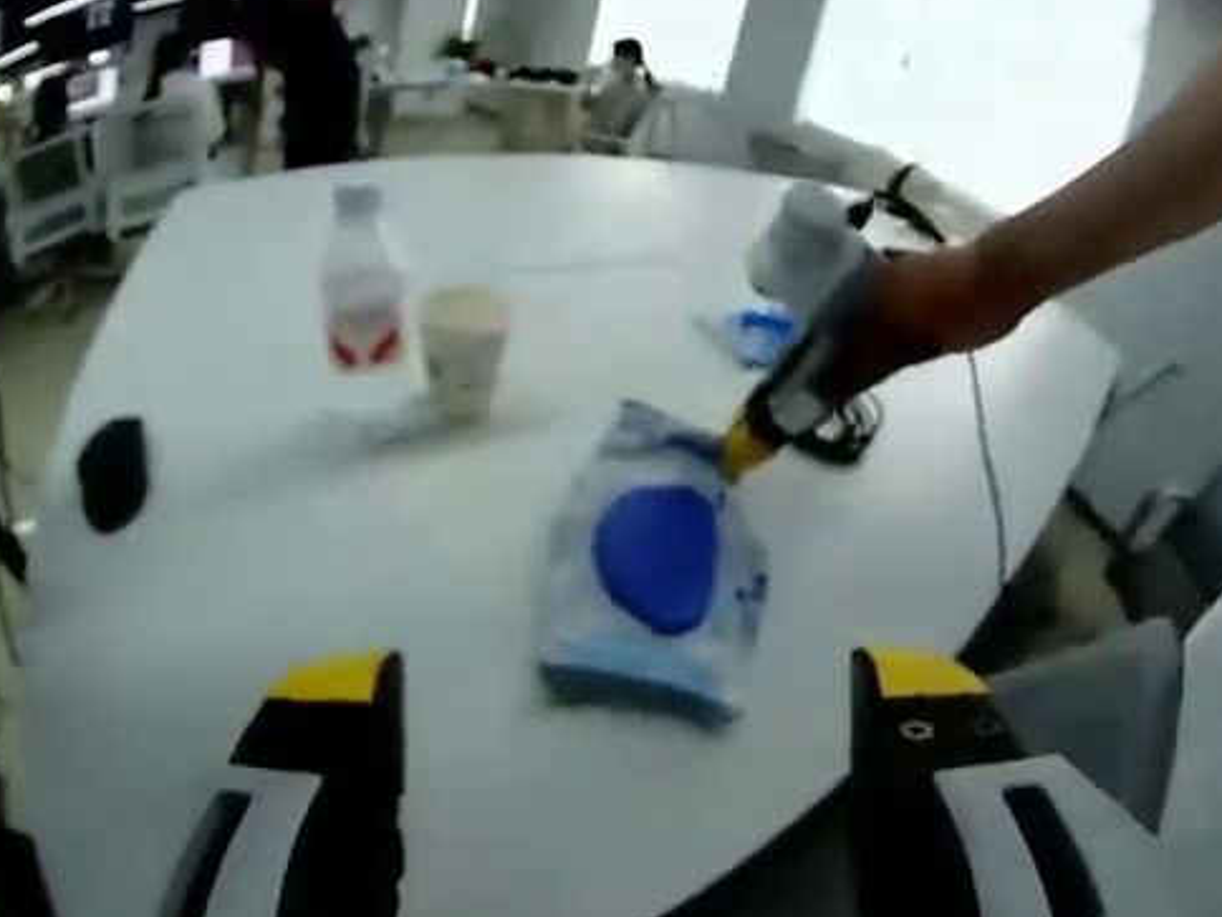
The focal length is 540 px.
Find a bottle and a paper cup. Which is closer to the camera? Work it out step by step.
Bottle: at (362, 279), depth: about 27.1 cm
Paper cup: at (463, 322), depth: about 33.6 cm
Compare the depths: 27.1 < 33.6
Closer to the camera: bottle
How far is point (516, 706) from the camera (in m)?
0.231
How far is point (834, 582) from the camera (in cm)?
33.0
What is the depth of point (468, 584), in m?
0.278
